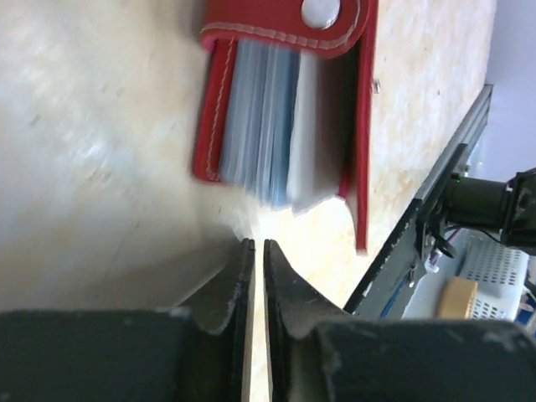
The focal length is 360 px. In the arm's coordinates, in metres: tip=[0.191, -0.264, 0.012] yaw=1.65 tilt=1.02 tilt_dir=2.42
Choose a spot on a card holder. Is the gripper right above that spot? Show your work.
Card holder: at (265, 21)
Spot straight below the gripper: (246, 244)
Offset right in the picture ≈ -0.028 m (measured parallel to the ground, though from here the point appears right of the landing spot)
Offset up in the picture ≈ 0.076 m
Picture right, in the arm's axes = (cos(yaw), sin(yaw)) = (cos(1.65), sin(1.65)) = (-0.079, 0.997)
Picture up, in the arm's axes = (-sin(yaw), cos(yaw)) = (-0.997, -0.079)
Move = offset right × picture right + offset up × picture up = -0.028 × (-0.079, 0.997) + 0.076 × (-0.997, -0.079) = (-0.074, -0.034) m
Target = tip + move = (0.191, -0.264) + (-0.074, -0.034) = (0.117, -0.298) m
Length of the move = √((-0.074)² + (-0.034)²) = 0.081 m
Lined up (within 0.02 m)? 0.081 ≥ 0.02, so no
